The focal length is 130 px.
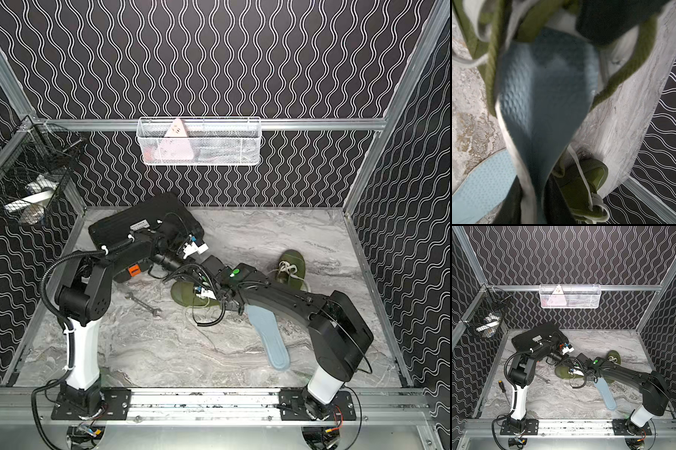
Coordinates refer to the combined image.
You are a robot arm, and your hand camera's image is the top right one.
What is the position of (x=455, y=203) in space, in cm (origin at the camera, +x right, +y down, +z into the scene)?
(-15.0, 12.0, 14.7)

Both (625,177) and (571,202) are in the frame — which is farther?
(625,177)

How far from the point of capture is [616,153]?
0.450 meters

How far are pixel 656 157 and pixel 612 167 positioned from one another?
0.650 feet

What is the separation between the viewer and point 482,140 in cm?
14.2

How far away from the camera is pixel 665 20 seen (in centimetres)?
29.5

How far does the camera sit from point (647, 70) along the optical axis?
13.31 inches

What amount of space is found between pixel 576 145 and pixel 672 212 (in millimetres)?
584

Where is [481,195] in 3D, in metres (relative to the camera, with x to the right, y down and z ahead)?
(-0.126, 0.121, 0.172)

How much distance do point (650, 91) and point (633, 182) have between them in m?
0.462

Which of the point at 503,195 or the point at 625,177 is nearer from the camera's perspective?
the point at 503,195

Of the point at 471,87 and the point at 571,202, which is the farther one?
the point at 571,202

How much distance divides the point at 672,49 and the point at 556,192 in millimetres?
439

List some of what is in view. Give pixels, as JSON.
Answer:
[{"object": "insole", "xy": [542, 87]}]

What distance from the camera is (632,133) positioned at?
46.4cm

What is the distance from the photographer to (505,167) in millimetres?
178

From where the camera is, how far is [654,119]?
53.2 cm

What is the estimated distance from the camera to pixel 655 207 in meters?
0.627
